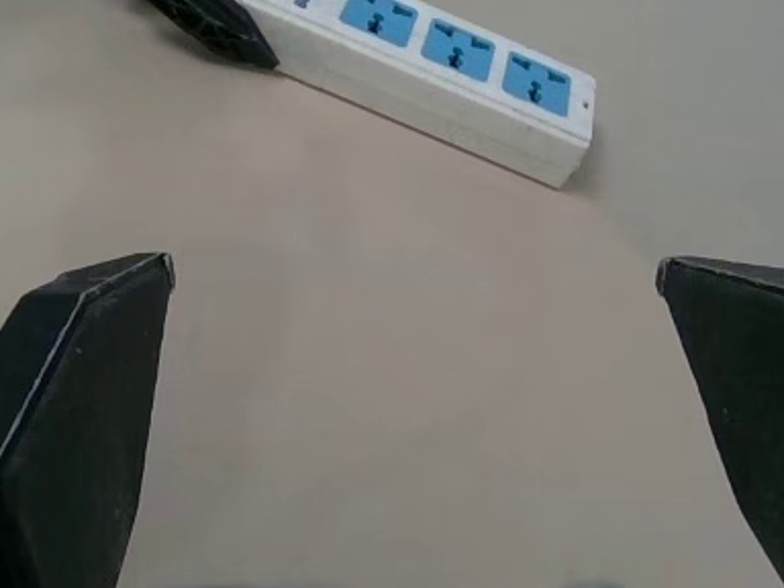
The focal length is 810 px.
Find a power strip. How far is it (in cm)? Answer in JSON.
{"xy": [352, 37], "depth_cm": 37.3}
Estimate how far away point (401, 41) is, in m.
0.38
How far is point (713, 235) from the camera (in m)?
0.42
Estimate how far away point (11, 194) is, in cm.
30.1
